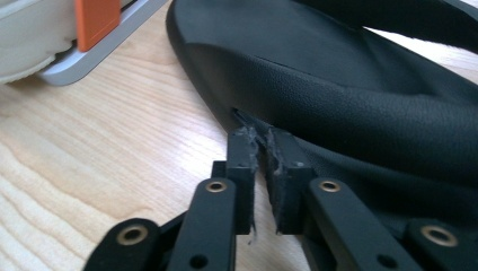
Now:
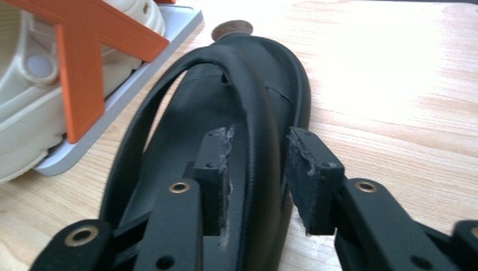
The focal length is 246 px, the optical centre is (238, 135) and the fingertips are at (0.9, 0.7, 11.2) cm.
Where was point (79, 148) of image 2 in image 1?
[90, 59]
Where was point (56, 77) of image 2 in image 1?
out of view
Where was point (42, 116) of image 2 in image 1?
[49, 11]
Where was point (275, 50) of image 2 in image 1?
out of view
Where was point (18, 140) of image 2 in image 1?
[22, 34]
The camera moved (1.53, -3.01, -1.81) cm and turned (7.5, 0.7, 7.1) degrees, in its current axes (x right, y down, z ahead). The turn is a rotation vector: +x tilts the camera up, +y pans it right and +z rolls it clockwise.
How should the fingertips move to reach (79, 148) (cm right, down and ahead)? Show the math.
Match in image 1: (90, 59)
Lens distortion: small
With the camera's turn undone = (90, 59) rotated by (-7.5, -0.7, -7.1) degrees = (84, 111)
Disparity in y = 111 - 148 = -37 px
Pixels from centre = 111 - 135 = -24 px
Depth = (focal length * move down - pixels from centre * move ahead) / disparity = (246 * (-3.01) - (-24) * (-1.81)) / (-37) = (-740.46 - 43.44) / (-37) = -783.9 / (-37) = 21.2 cm
Right of the camera = (x - centre x) * depth / focal length = (79 - 238) * 21.2 / 246 = -13.7 cm
Down from the camera = (y - centre y) * depth / focal length = (148 - 135) * 21.2 / 246 = 1.1 cm
Offset = (right, down, depth) - fingertips = (-13.7, 1.1, 21.2) - (0.9, 0.7, 11.2) = (-14.6, 0.4, 10.0) cm
Between the fingers? no
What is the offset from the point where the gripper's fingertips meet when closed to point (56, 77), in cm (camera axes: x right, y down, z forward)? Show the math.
Match in image 1: out of view, so can't triangulate
Depth ≈ 18.8 cm
Right of the camera = (x - centre x) * depth / focal length = (56 - 238) * 18.8 / 246 = -13.9 cm
Down from the camera = (y - centre y) * depth / focal length = (77 - 135) * 18.8 / 246 = -4.4 cm
Offset = (right, down, depth) - fingertips = (-13.9, -4.4, 18.8) - (0.9, 0.7, 11.2) = (-14.8, -5.1, 7.6) cm
Between the fingers? no
